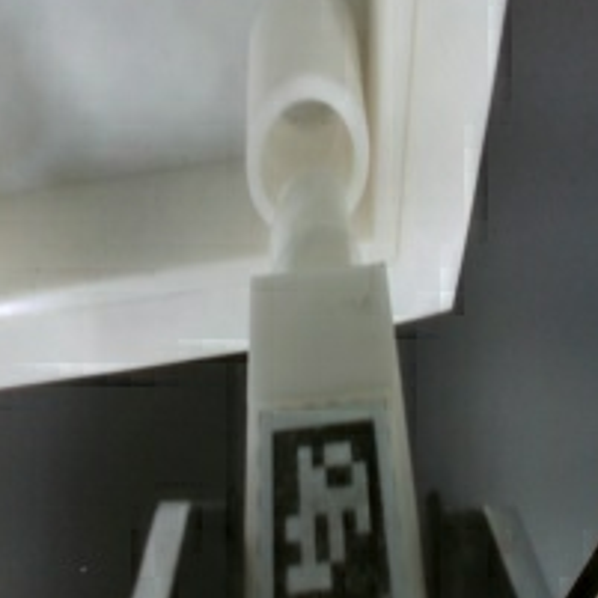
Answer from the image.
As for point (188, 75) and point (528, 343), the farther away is point (528, 343).
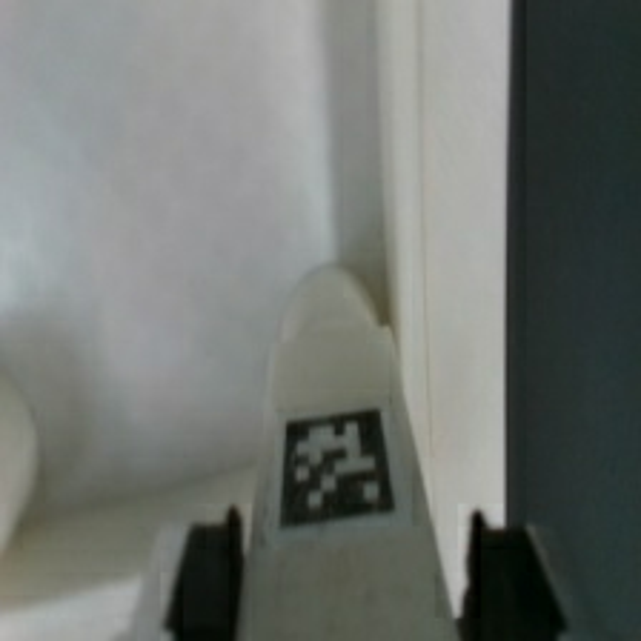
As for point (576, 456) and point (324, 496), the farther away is point (576, 456).
